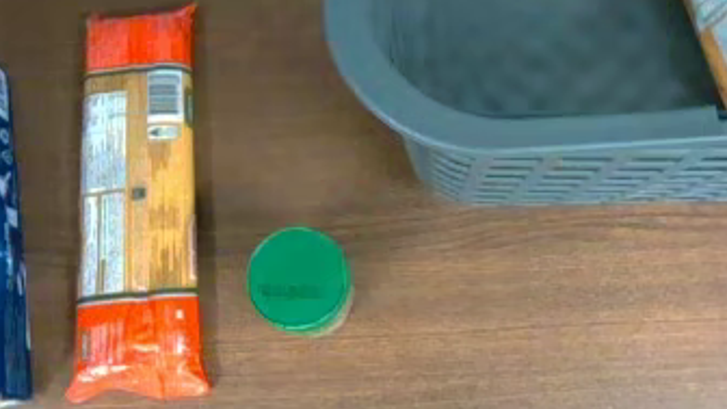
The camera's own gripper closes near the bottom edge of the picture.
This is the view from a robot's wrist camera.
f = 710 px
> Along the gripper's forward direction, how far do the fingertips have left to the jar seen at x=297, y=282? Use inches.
11.7 in
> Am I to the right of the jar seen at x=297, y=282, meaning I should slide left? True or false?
true
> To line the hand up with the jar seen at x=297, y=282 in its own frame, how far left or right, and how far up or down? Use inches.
left 2.3 in and down 7.8 in
